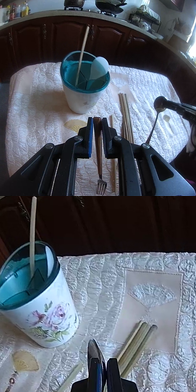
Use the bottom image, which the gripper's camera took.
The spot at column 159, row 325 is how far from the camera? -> 11.3 in
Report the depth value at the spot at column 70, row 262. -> 16.3 in
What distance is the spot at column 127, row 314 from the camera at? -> 12.6 in
